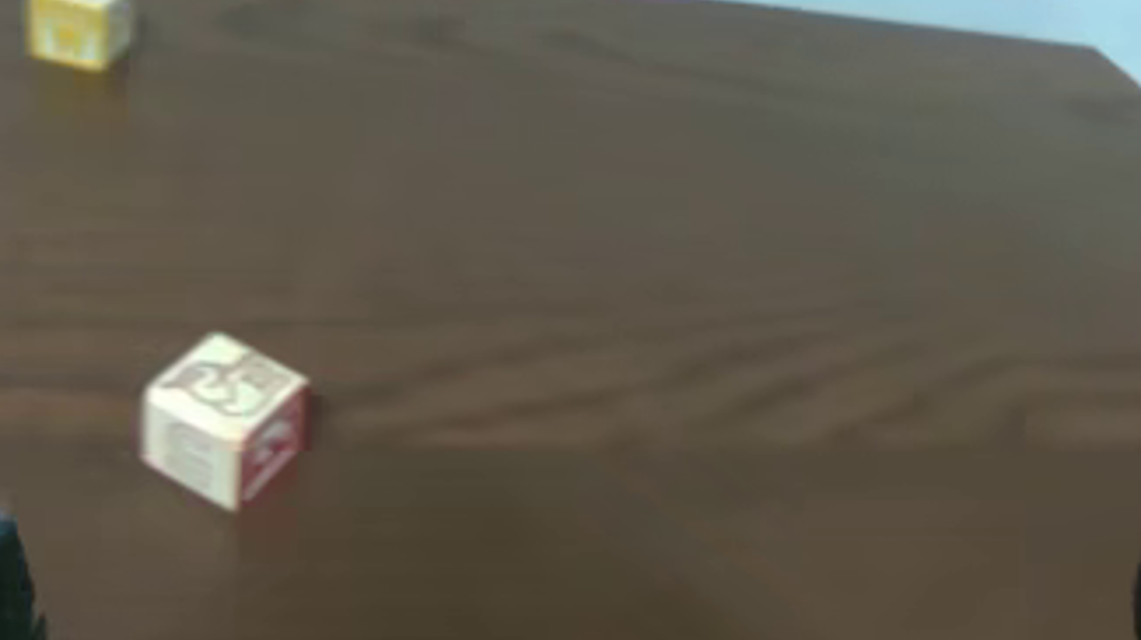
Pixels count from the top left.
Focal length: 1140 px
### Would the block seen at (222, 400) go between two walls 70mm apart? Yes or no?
Yes.

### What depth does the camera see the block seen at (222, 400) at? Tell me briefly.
The range from the camera to the block seen at (222, 400) is 293mm.

